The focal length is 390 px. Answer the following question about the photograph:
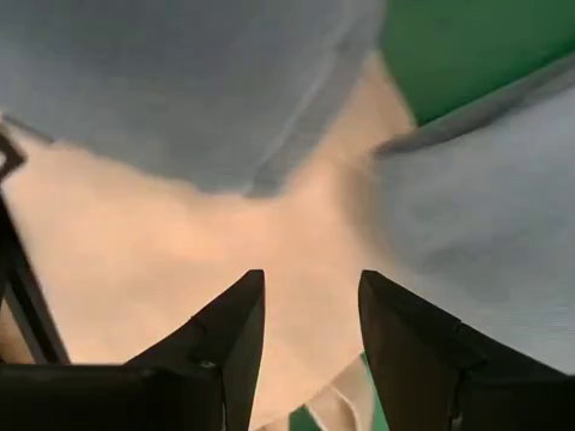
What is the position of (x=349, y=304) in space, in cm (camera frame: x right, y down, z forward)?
(2.9, 4.2, 18.6)

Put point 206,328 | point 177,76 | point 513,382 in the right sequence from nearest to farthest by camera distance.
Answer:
point 513,382 < point 206,328 < point 177,76

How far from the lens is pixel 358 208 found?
0.579ft

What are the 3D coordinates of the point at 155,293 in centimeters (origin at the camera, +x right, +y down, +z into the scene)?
(-6.4, 3.8, 18.2)

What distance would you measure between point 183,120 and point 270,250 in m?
0.07

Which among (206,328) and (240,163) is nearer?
(206,328)

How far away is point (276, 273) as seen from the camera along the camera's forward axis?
18.4 cm

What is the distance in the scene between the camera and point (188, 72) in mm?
158

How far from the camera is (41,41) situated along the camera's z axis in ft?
0.49

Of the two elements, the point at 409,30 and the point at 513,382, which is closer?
the point at 513,382

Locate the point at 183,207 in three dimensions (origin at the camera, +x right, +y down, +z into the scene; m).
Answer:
(-0.047, -0.003, 0.172)

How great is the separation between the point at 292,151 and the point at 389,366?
0.351ft

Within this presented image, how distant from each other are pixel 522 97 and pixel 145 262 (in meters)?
0.18

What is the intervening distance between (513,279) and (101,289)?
18.5 centimetres

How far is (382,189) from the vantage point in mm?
167

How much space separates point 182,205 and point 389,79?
4.23 inches

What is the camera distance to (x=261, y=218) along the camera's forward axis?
0.18 m

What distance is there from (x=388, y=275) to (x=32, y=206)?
0.16 meters

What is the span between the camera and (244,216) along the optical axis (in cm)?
17.6

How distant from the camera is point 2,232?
0.16 metres

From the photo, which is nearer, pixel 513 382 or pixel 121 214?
pixel 513 382

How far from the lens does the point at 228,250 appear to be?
0.590 feet

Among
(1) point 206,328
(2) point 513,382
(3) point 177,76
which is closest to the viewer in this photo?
(2) point 513,382
